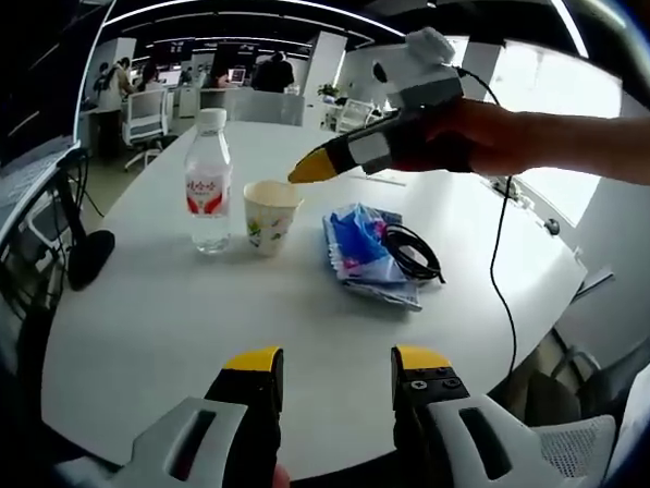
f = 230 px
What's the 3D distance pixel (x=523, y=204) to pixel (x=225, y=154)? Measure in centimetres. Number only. 198.9
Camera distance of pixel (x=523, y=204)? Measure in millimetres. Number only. 1293
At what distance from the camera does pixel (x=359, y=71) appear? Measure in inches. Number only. 171.3
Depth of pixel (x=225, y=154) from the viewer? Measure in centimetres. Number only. 21.5
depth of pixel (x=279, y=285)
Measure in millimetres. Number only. 260
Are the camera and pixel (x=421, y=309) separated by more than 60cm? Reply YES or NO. NO
